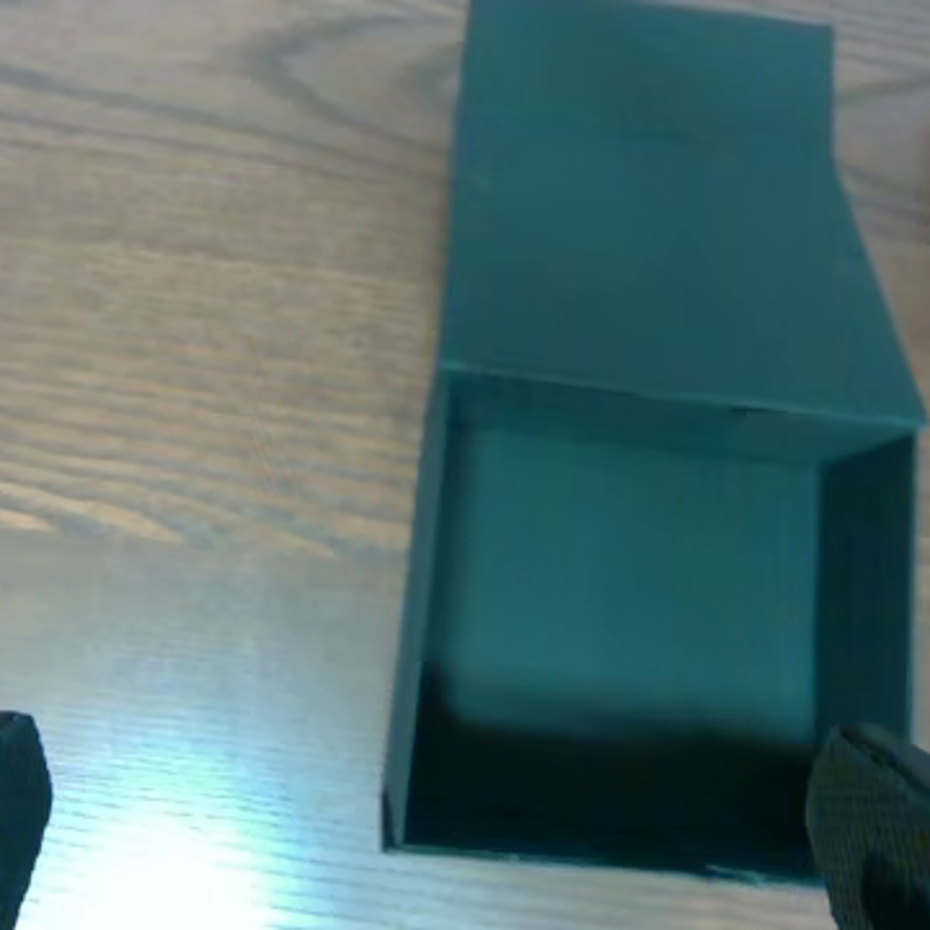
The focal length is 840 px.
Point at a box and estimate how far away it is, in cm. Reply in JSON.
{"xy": [665, 530], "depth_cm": 40.5}
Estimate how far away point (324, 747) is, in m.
0.381
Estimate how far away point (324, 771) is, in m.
0.379
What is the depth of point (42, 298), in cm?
40.8
